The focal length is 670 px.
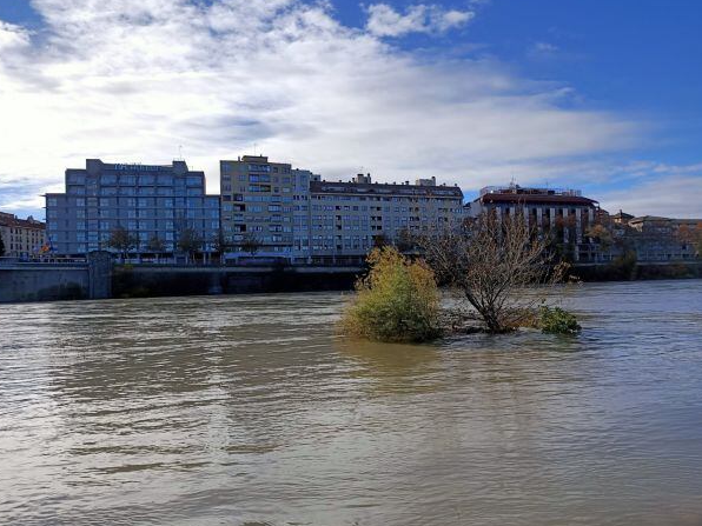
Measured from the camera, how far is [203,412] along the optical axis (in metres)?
12.2

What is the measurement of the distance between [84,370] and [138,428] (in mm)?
8240

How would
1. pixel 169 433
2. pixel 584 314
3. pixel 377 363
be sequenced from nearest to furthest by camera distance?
1. pixel 169 433
2. pixel 377 363
3. pixel 584 314

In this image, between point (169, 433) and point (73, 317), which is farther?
point (73, 317)

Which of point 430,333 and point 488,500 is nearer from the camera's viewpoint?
point 488,500

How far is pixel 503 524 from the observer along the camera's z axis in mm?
6568

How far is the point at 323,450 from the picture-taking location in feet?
30.9

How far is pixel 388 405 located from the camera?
1244cm

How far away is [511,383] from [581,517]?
25.9 ft

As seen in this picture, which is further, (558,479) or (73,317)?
(73,317)

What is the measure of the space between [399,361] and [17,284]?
66095mm

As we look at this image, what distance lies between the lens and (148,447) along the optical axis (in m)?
9.73

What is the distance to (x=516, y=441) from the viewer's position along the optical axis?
9.55 meters

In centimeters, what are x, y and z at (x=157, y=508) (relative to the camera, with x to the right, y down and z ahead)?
(-207, 263, 718)

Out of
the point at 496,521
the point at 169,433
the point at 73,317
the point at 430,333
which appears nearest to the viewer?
the point at 496,521

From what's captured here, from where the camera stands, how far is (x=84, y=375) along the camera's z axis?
17.2 meters

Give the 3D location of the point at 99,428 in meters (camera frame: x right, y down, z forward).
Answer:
(-4.13, 2.73, 11.04)

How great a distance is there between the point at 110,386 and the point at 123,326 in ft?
65.7

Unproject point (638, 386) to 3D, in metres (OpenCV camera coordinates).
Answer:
(5.94, 2.55, 13.85)

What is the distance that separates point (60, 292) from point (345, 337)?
199 feet

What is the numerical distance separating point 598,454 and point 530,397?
4043 mm

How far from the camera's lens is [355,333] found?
2418cm

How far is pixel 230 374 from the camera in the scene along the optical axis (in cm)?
1681
